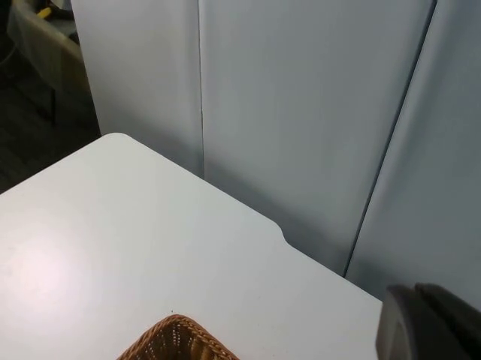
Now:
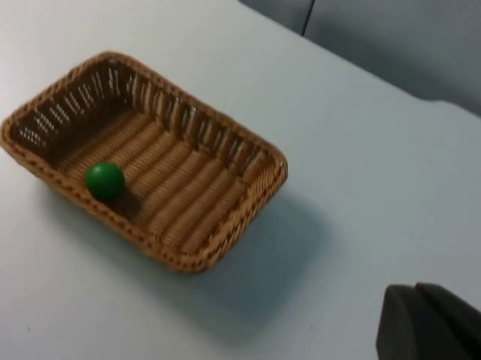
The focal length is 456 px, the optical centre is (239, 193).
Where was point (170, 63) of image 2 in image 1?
[227, 311]
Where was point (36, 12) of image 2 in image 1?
[118, 263]
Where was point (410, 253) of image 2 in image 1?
out of view
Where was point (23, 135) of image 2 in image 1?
out of view
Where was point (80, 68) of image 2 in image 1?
[148, 335]
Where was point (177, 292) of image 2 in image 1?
out of view
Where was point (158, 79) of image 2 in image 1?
[214, 345]
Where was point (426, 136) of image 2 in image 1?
out of view
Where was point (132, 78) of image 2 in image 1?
[191, 338]
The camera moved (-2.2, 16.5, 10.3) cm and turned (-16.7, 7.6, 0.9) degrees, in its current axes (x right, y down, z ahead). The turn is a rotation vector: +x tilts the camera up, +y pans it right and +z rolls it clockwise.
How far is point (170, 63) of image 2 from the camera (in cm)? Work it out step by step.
In image 1: (227, 311)
Lens distortion: small
Without the rotation = (227, 311) rotated by (16.7, -7.6, -0.9) degrees = (168, 177)
Shift in y = 177 - 63 = 114 px
Pixels from centre = 177 - 193 = -16 px
Depth = (focal length · move down - pixels from centre · move ahead) / shift = (456 · 16.5 - (-16) · 10.3) / 114 = (7524 - (-164.8)) / 114 = 7688.8 / 114 = 67.4 cm
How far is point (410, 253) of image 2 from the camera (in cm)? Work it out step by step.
In image 1: out of view, so can't triangulate
Estimated depth ≈ 58.2 cm
